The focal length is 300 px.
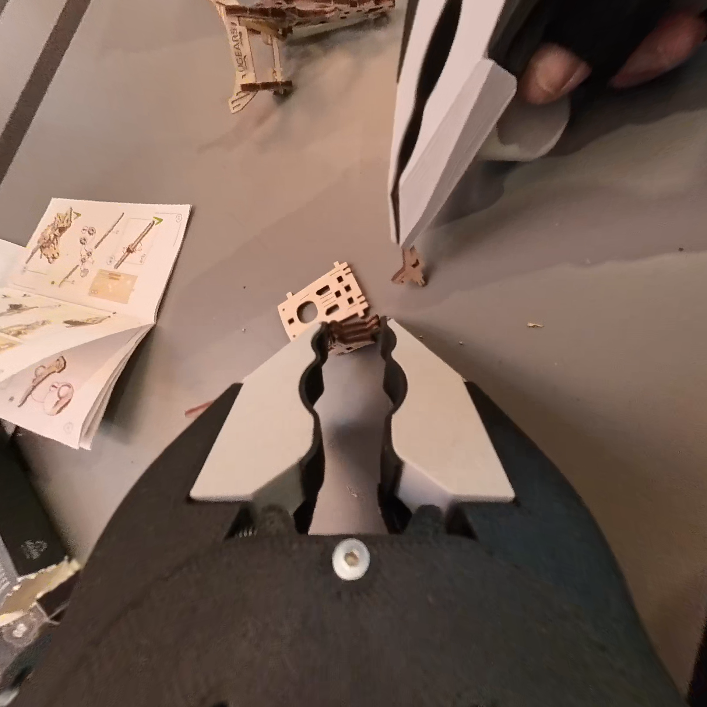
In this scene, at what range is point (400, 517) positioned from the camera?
0.14 m

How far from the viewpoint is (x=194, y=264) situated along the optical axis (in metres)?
0.20

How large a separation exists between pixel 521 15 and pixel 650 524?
17.1 cm

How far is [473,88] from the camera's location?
9.0 cm

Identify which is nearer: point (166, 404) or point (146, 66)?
point (166, 404)

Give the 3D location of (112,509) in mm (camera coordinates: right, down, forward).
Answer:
(-152, 98, 186)

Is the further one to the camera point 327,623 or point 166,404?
point 166,404

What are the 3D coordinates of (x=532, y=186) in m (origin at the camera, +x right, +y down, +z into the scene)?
(0.089, -0.083, 0.147)

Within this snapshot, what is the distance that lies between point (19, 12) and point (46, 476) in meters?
0.56

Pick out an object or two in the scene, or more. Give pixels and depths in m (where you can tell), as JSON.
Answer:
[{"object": "partly built wooden model", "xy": [267, 49]}, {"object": "open instruction booklet", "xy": [88, 306], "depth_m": 0.222}]

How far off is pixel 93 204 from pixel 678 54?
36.4 centimetres

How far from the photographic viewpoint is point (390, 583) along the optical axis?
1.82 inches

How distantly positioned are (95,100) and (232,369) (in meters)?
0.31

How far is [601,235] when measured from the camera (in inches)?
5.29

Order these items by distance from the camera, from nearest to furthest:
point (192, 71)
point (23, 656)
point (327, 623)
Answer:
1. point (327, 623)
2. point (23, 656)
3. point (192, 71)

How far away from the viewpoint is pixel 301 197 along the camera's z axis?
0.19 metres

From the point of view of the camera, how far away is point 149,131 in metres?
0.24

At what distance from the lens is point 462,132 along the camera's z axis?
0.323ft
